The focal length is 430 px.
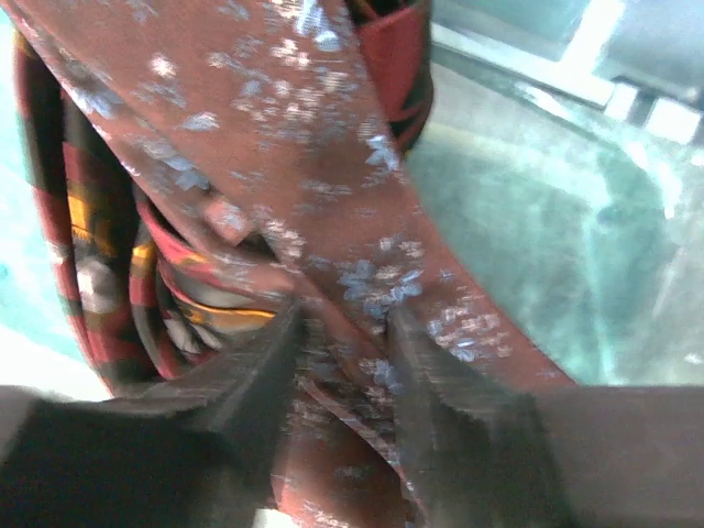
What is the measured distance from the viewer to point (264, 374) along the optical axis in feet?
0.315

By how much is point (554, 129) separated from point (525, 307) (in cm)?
7.6

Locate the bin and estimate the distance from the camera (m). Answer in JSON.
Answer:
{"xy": [528, 198], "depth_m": 0.181}

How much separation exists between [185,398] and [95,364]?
11.5 cm

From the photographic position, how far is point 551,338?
7.53 inches

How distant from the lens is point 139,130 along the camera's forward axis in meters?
0.123

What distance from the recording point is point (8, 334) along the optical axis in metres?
0.204

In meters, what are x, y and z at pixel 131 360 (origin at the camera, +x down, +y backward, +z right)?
(0.038, -0.166, -0.089)

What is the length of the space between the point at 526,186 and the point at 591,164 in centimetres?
2.7

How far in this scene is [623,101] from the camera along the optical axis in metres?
0.171

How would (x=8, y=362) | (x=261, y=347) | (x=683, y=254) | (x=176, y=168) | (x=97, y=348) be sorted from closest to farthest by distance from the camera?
(x=261, y=347) < (x=176, y=168) < (x=97, y=348) < (x=683, y=254) < (x=8, y=362)

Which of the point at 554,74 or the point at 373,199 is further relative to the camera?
the point at 554,74

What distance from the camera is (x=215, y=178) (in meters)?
0.121

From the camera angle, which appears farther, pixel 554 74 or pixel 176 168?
pixel 554 74

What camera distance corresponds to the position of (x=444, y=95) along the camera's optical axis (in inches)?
6.83

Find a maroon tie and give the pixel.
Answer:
[319,143]

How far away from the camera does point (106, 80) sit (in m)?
0.111

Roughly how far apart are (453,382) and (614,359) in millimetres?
148

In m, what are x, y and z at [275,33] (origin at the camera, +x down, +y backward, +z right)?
(-0.058, -0.108, -0.022)
